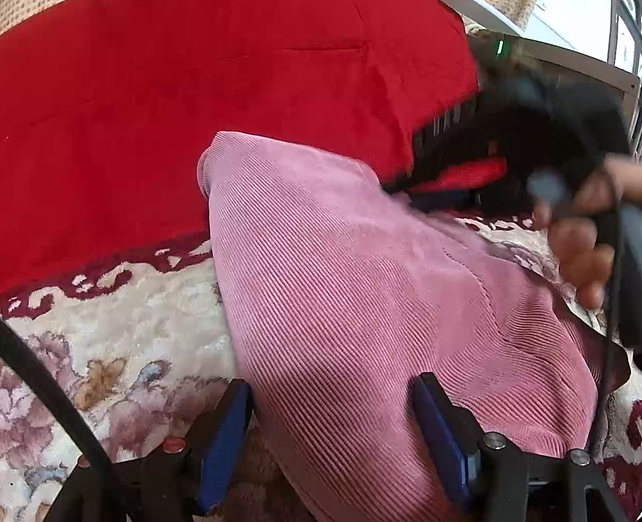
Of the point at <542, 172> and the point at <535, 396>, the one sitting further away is the point at <542, 172>.
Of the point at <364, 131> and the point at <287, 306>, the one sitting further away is the point at <364, 131>.
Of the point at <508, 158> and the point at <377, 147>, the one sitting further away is the point at <377, 147>.
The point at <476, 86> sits 56 cm from the camera.
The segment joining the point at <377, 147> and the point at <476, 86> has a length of 38 cm.
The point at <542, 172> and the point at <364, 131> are 33 cm apart.
